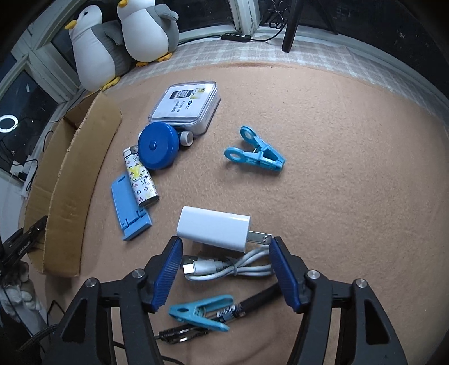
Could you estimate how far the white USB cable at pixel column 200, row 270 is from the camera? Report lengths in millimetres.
120 mm
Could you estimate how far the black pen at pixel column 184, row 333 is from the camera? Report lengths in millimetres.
109 mm
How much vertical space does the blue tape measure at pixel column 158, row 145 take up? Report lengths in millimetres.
29 mm
